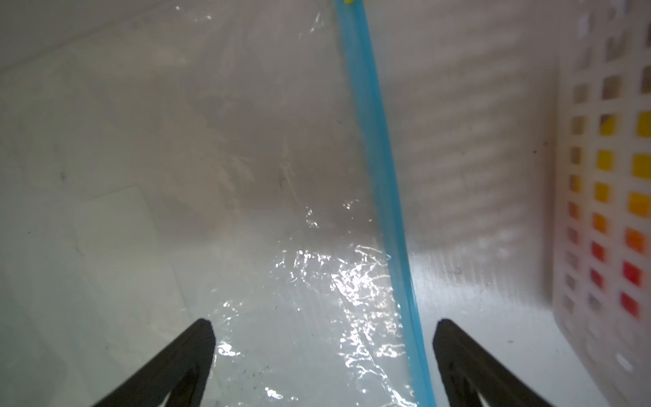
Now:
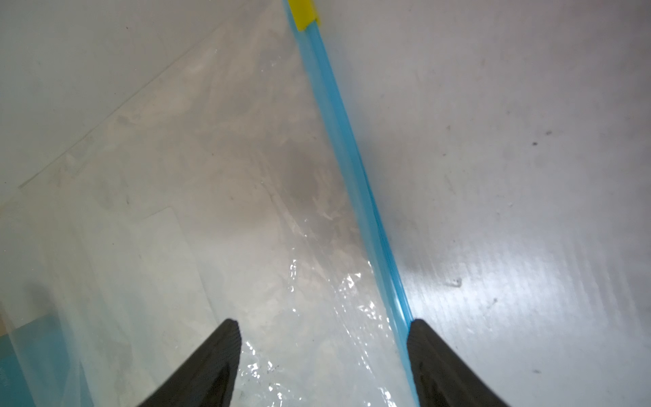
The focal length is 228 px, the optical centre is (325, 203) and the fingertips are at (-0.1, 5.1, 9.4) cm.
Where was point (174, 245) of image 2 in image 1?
[137, 233]
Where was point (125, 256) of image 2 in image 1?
[53, 247]
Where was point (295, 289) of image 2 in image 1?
[299, 282]
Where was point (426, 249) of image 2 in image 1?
[437, 240]
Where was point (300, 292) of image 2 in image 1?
[303, 285]
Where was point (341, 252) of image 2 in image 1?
[354, 242]
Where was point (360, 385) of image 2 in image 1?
[363, 381]
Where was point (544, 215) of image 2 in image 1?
[533, 214]
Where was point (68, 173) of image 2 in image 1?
out of view
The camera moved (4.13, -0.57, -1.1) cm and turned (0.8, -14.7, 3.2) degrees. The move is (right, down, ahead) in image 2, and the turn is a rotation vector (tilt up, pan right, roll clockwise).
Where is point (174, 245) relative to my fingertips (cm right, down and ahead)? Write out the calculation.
Match in image 1: (137, 233)
Lens distortion: small
With the camera's turn undone = (137, 233) rotated by (-0.8, 14.7, -3.2) degrees = (221, 239)
Disparity in x = 221 - 174 = 47 px
Pixels from centre = 221 - 325 = -104 px
Depth = (focal length * move right - pixels from centre * move ahead) / disparity = (228 * 4.13 - (-104) * (-1.1)) / 47 = (941.64 - 114.4) / 47 = 827.24 / 47 = 17.6 cm
Right of the camera = (x - centre x) * depth / focal length = (174 - 325) * 17.6 / 228 = -11.7 cm
Down from the camera = (y - centre y) * depth / focal length = (245 - 203) * 17.6 / 228 = 3.2 cm
Offset = (right, down, depth) - fingertips = (-11.7, 3.2, 17.6) - (-0.1, 5.1, 9.4) = (-11.6, -1.9, 8.2) cm
Would the fingertips close on that exact spot? no
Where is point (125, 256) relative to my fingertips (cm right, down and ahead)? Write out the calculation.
Match in image 1: (53, 247)
Lens distortion: small
With the camera's turn undone = (53, 247) rotated by (-0.8, 14.7, -3.2) degrees = (165, 251)
Disparity in x = 165 - 125 = 40 px
Pixels from centre = 165 - 325 = -160 px
Depth = (focal length * move right - pixels from centre * move ahead) / disparity = (228 * 4.13 - (-160) * (-1.1)) / 40 = (941.64 - 176) / 40 = 765.64 / 40 = 19.1 cm
Right of the camera ≈ -16.9 cm
Down from the camera ≈ 4.2 cm
Offset = (right, down, depth) - fingertips = (-16.9, 4.2, 19.1) - (-0.1, 5.1, 9.4) = (-16.8, -0.9, 9.7) cm
Would the fingertips close on that exact spot? no
